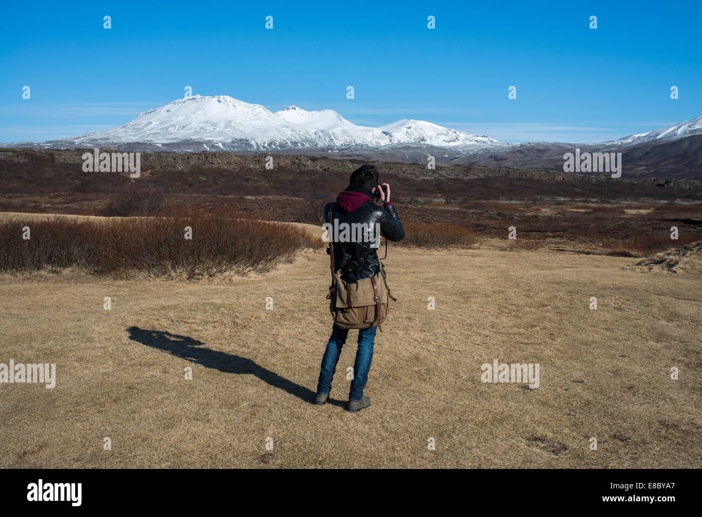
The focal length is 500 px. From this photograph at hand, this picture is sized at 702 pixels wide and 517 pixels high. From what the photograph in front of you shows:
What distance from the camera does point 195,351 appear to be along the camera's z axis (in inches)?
227

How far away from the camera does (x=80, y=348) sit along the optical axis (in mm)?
5727

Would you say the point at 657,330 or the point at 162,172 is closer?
the point at 657,330

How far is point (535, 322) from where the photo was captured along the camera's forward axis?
23.7ft

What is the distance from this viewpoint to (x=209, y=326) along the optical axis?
684 cm

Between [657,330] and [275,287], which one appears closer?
[657,330]

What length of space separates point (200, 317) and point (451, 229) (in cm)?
1429

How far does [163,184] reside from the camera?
1788 inches

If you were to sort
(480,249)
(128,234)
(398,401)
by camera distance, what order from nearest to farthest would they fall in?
(398,401), (128,234), (480,249)

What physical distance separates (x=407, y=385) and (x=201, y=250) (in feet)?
23.3

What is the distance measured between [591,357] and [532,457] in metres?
2.72

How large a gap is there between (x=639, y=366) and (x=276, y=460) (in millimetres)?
4146

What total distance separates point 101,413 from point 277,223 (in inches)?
445

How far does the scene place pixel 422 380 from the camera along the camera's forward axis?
16.1 ft

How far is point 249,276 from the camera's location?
439 inches

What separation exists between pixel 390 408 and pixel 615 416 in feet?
6.07

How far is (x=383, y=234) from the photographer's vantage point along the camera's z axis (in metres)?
3.79

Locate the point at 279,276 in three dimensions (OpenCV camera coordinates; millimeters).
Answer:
(-1645, 413, 11531)

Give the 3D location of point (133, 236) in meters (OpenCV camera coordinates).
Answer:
(-4.69, -0.47, 10.73)

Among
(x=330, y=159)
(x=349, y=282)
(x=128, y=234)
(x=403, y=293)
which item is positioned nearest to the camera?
(x=349, y=282)

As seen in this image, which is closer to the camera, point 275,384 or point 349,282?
point 349,282

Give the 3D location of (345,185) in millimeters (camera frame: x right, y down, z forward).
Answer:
(-530, -7527, 51406)

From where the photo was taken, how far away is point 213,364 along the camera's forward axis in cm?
532
